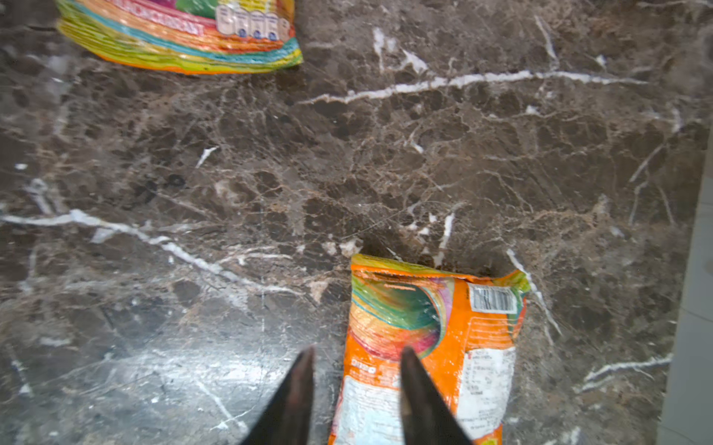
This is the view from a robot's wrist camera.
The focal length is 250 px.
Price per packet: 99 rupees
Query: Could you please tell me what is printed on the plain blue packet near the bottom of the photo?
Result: The packet near the bottom is actually mostly orange, not plain blue, and it has a barcode and white printed panels on it.
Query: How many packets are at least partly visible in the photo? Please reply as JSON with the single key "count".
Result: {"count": 2}
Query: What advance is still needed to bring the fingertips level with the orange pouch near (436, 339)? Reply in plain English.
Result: Roughly 1.6 inches ahead of the tips.
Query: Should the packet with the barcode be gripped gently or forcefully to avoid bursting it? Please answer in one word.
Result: Gently
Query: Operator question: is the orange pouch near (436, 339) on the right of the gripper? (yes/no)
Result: Yes
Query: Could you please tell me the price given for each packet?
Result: The price given is 99 rupees per packet.
